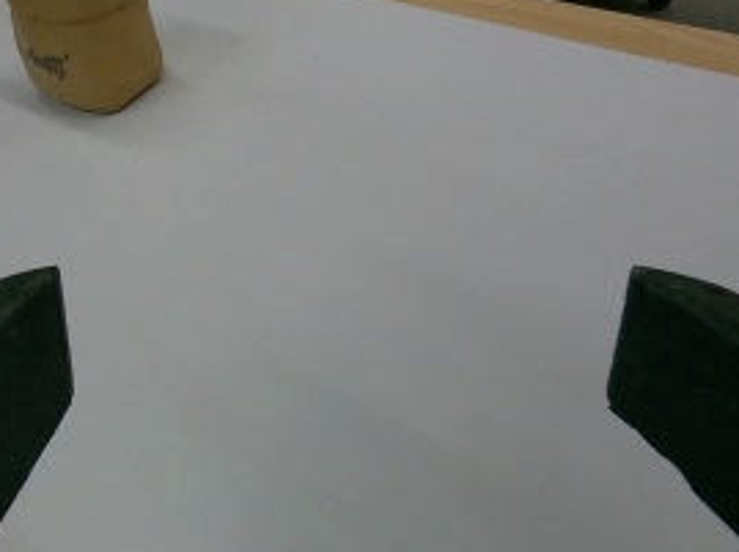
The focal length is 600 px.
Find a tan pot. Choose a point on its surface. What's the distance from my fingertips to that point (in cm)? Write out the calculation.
Where the fingertips would meet: pixel (331, 286), depth ≈ 11.2 cm
Tan pot: pixel (86, 31), depth ≈ 31.7 cm
Ahead = object depth - fingertip depth = 31.7 - 11.2 = 20.5 cm
Right of the fingertips ≈ -11.4 cm
Down from the fingertips ≈ -12.4 cm
Distance = √(ahead² + right² + down²) = √(20.5² + (-11.4)² + (-12.4)²) = 26.5 cm
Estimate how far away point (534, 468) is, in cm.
19.0
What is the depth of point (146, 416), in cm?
21.4
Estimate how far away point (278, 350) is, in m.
0.229
